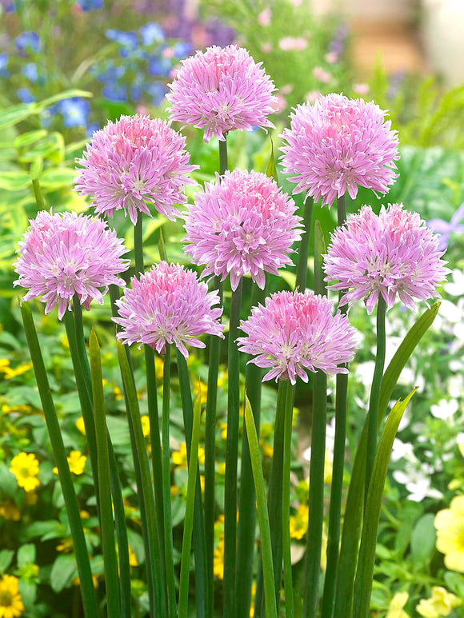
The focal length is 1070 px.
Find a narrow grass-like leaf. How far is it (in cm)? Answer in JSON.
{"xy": [375, 512], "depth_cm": 35.3}
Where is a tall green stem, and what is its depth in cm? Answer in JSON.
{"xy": [376, 392], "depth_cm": 34.3}
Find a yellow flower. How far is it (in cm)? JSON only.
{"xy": [438, 604], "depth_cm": 50.4}
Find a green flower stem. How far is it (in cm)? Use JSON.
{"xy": [315, 495], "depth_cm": 36.5}
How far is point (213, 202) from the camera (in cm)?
31.8
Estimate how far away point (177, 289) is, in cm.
31.5
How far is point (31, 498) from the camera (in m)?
0.573
